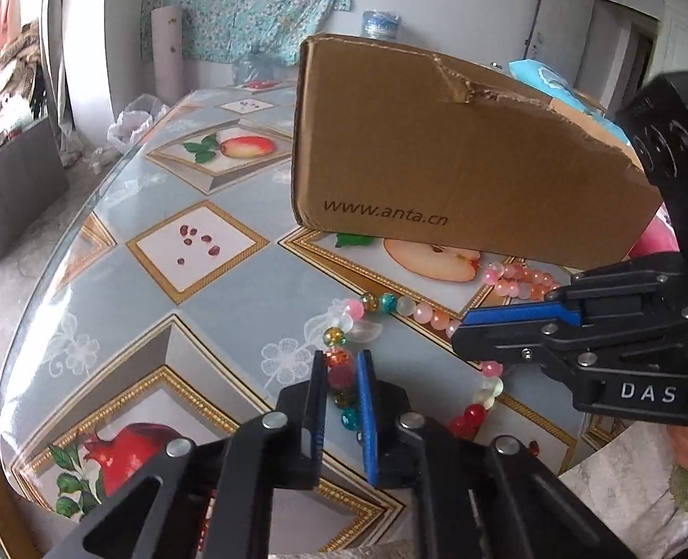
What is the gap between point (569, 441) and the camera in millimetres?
116

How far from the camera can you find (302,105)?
127mm

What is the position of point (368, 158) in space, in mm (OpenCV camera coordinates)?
(13, -62, 151)

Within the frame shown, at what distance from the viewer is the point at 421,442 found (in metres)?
0.07

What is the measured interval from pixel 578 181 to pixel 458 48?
218.1 centimetres

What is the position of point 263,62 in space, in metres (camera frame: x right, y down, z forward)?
(-0.479, -1.313, 1.498)

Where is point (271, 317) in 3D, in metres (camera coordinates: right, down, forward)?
(-0.037, 0.019, 0.154)

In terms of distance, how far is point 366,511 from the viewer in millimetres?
93

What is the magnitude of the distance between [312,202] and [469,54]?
7.580 ft

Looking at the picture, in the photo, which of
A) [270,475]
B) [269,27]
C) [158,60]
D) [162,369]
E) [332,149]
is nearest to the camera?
[270,475]

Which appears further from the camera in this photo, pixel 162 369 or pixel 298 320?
pixel 298 320

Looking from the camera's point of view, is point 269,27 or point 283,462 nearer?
point 283,462

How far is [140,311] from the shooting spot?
0.14m

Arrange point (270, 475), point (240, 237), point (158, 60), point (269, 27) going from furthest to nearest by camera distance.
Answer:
1. point (269, 27)
2. point (158, 60)
3. point (240, 237)
4. point (270, 475)

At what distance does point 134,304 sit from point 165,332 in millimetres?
30

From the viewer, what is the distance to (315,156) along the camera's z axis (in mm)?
147

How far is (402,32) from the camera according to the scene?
149.6 cm

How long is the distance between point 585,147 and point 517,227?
0.261 ft

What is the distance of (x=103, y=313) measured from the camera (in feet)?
0.45

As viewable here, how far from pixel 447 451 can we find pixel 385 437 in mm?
18

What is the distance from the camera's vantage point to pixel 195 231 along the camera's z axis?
0.619ft

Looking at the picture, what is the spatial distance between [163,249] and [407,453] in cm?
18.0

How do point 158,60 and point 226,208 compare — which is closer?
point 226,208
